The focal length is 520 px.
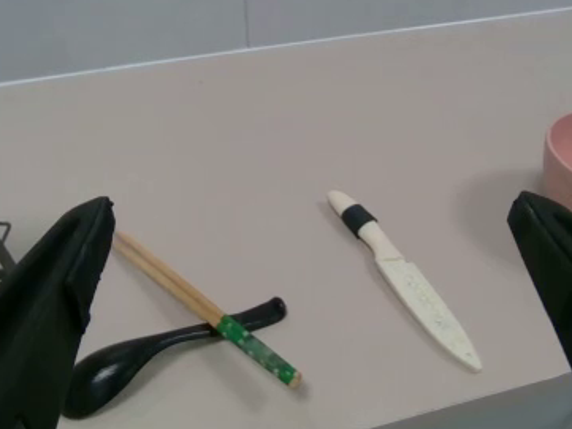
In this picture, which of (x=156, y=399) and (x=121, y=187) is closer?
(x=156, y=399)

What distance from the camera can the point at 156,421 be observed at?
0.312 m

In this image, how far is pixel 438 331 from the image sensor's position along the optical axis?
35.4 centimetres

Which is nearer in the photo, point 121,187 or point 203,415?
point 203,415

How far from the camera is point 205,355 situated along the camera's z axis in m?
0.349

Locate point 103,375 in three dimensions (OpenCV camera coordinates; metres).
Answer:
(-0.113, 0.100, 0.313)

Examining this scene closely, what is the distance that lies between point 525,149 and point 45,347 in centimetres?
55.5

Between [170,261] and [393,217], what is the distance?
198mm

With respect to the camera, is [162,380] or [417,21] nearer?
[162,380]

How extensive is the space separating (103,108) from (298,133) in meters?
0.251

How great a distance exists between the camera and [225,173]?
525mm

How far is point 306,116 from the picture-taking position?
2.019 feet

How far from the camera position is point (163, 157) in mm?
553

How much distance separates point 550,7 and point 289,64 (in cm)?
48.1

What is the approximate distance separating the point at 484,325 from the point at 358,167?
21.7cm

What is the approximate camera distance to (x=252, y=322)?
1.193 feet

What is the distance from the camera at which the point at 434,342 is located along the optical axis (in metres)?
0.356

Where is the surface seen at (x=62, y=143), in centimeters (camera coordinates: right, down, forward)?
(-25.1, -7.9, 58.3)

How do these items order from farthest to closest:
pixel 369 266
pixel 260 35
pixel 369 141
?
pixel 260 35, pixel 369 141, pixel 369 266

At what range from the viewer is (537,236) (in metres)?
0.113

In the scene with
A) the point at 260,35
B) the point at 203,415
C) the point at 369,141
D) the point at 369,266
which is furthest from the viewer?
the point at 260,35

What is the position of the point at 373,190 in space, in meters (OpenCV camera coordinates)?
(0.082, -0.022, 0.497)

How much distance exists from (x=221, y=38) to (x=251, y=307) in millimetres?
507
